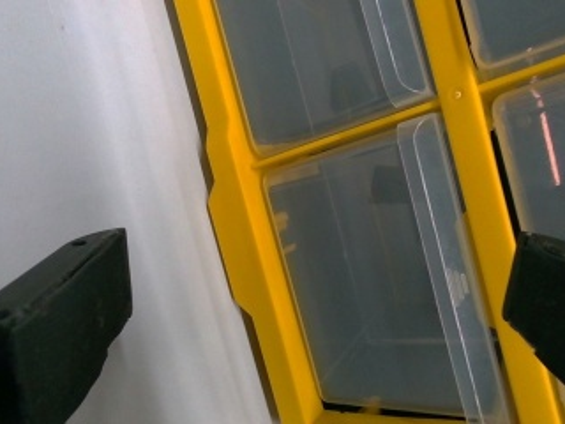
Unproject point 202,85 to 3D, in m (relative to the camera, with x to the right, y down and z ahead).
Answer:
(-0.037, -0.058, 0.175)

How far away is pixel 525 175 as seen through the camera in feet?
0.410

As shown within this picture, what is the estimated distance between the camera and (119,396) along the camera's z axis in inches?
5.06

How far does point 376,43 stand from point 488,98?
4.1cm

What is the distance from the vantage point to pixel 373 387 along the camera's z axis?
0.165m

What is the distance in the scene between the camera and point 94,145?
0.454 feet

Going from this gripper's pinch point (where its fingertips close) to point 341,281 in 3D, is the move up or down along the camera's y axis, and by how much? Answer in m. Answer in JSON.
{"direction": "down", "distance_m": 0.024}

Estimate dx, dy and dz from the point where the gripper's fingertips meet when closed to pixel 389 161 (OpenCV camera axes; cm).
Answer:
(3.2, -2.5, 3.2)

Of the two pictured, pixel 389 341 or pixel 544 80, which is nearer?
pixel 544 80

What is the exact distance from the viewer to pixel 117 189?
14.2cm

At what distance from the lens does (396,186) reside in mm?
145

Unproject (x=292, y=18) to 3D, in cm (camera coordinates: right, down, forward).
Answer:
(0.4, -7.9, 15.7)

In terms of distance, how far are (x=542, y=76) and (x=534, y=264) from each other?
0.071m

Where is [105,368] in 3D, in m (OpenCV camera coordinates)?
(-0.059, 0.052, 0.127)

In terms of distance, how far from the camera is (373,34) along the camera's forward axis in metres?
0.130

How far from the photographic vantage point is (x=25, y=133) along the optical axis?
4.72 inches

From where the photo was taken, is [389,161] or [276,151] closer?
[389,161]

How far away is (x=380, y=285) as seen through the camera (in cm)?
15.6

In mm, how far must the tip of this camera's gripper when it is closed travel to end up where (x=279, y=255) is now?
67

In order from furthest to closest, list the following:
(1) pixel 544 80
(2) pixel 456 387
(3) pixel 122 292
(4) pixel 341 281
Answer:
(4) pixel 341 281, (2) pixel 456 387, (1) pixel 544 80, (3) pixel 122 292

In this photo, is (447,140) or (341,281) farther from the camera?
(341,281)

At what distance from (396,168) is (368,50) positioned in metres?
0.045

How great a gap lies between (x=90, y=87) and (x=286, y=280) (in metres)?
0.113

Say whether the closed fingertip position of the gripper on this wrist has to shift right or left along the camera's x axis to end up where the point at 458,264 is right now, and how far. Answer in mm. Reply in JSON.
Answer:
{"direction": "right", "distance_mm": 52}

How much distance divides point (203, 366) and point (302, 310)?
4.9 cm

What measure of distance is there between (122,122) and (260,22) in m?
0.072

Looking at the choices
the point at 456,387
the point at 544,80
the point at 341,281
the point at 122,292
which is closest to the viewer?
the point at 122,292
